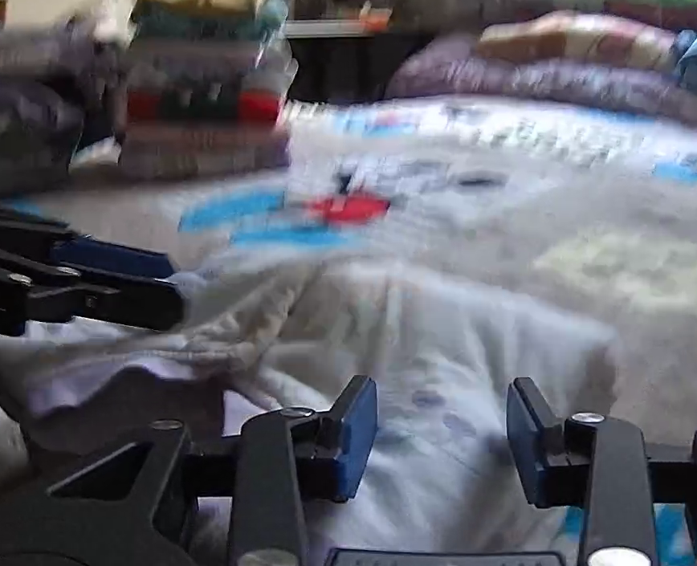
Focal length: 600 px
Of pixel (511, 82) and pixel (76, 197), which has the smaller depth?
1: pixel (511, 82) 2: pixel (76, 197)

2

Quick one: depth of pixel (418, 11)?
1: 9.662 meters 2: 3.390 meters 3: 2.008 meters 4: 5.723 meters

3

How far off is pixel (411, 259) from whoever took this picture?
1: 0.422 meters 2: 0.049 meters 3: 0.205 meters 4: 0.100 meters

1

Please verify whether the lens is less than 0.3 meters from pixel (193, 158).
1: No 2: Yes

1

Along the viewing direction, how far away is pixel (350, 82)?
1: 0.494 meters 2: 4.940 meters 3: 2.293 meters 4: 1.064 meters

3

